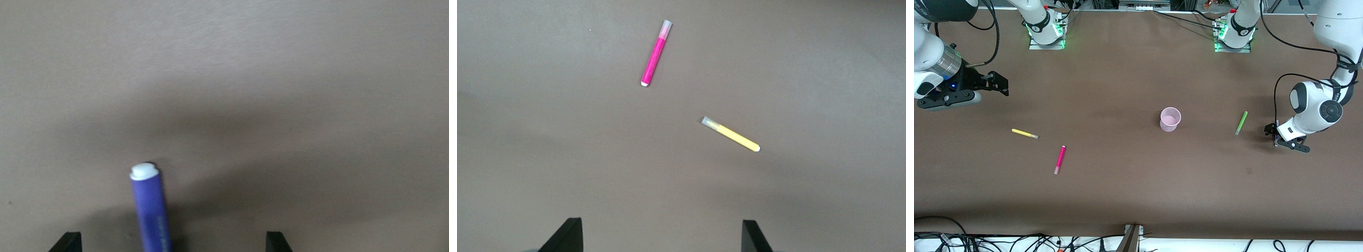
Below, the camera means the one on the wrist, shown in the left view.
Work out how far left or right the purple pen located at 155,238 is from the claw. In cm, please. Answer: left: 1.0 centimetres
